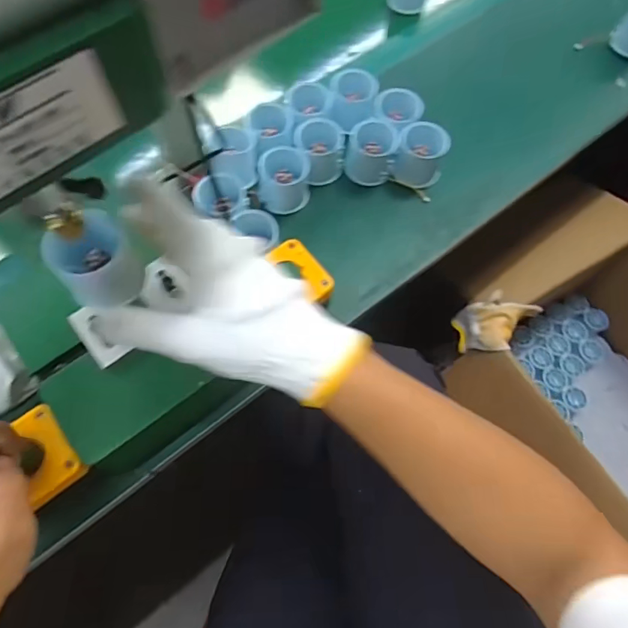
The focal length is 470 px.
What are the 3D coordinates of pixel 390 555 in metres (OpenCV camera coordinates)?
(0.069, 0.217, 0.423)

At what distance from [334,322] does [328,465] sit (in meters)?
0.190

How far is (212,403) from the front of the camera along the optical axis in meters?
0.455

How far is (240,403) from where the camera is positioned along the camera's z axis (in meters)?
0.455

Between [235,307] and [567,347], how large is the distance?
105.0cm

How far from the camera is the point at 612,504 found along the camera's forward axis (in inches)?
26.85

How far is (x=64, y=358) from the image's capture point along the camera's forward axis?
0.412m

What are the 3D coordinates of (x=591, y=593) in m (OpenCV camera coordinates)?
(0.162, 0.163, 0.275)

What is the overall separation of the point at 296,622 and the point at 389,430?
0.826 feet

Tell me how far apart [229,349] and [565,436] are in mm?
629

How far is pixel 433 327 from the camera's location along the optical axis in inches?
44.76

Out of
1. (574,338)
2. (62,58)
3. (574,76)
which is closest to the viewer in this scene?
(62,58)

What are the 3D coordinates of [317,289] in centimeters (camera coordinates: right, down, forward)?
(0.4, -2.3, 43.7)

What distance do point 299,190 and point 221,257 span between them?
0.858ft

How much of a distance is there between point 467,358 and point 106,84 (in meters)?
0.757

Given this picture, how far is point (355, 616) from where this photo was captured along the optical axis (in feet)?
1.434

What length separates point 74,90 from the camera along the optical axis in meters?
0.160

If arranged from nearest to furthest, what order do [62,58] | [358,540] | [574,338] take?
1. [62,58]
2. [358,540]
3. [574,338]

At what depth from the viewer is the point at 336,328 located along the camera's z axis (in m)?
0.314

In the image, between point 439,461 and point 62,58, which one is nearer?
point 62,58

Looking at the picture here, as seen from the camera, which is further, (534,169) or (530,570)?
(534,169)

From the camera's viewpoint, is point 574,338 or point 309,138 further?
point 574,338

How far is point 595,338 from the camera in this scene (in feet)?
3.759
